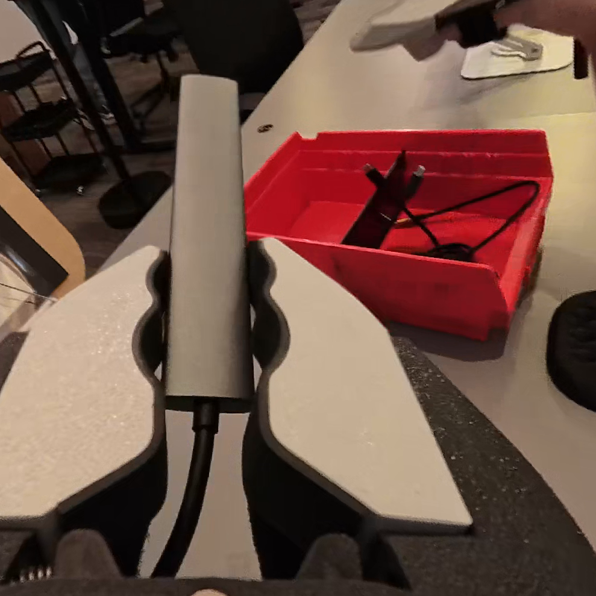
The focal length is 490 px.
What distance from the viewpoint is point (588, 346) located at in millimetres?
443

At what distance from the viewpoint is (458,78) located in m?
0.956

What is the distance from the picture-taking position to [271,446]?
0.240 ft

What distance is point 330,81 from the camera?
1.084 metres

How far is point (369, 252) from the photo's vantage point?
0.448 m

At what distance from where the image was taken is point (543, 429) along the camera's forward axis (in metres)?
0.418

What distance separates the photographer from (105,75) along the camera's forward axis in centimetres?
239.4

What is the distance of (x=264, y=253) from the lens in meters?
0.120

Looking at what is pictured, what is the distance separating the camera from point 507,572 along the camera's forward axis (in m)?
0.064
